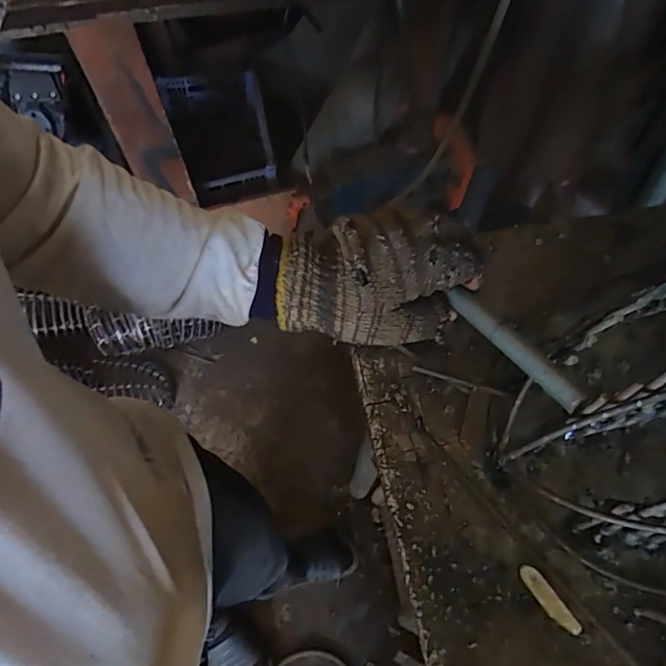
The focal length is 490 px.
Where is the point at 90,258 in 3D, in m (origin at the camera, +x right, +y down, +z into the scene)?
(-0.164, -0.050, 0.331)

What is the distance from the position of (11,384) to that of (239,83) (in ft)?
5.66

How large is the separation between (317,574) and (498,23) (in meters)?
1.40

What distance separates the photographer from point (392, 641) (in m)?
1.06

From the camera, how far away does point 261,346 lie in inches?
56.97

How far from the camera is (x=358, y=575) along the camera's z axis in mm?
1134

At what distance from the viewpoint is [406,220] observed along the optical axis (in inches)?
15.45

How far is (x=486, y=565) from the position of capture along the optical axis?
33.4cm

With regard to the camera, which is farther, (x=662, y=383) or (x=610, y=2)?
(x=610, y=2)

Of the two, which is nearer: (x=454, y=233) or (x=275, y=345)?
(x=454, y=233)

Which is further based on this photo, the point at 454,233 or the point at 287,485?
the point at 287,485

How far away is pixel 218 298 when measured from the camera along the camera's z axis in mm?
368

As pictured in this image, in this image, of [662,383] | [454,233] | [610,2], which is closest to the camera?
[662,383]

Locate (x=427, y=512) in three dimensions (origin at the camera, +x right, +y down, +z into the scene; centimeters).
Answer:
(6.8, 13.0, 35.2)

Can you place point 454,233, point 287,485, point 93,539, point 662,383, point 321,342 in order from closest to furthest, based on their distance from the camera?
point 93,539 < point 662,383 < point 454,233 < point 287,485 < point 321,342

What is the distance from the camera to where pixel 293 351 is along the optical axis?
4.691 ft

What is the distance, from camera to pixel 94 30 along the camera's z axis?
3.059 ft

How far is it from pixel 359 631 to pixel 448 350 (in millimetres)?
936

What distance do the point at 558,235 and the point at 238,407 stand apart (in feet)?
3.46

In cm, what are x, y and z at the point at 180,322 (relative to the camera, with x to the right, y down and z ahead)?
(-42.3, -2.8, 135.3)

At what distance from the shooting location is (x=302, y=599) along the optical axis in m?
1.14

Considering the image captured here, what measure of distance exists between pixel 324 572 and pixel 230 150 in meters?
1.31

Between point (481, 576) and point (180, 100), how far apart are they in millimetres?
1728
